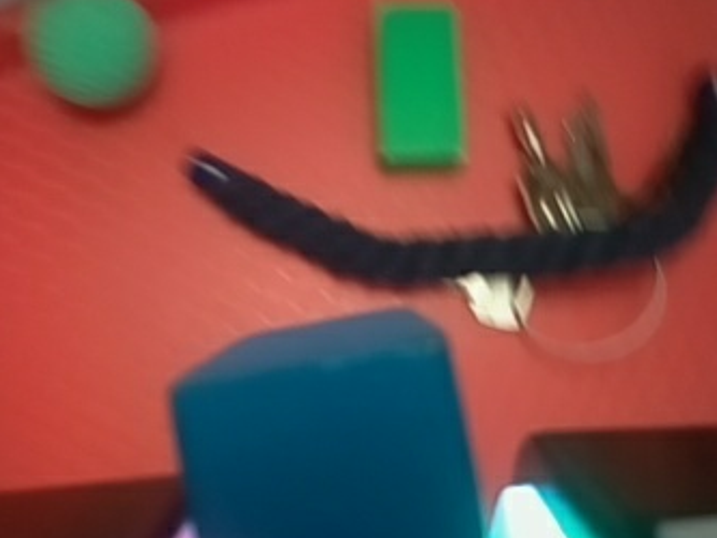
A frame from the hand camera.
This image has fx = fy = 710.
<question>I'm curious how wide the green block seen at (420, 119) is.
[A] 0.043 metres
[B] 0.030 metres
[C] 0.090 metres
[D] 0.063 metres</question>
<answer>B</answer>
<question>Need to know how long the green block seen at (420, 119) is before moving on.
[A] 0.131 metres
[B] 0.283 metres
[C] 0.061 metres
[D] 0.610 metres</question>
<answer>C</answer>
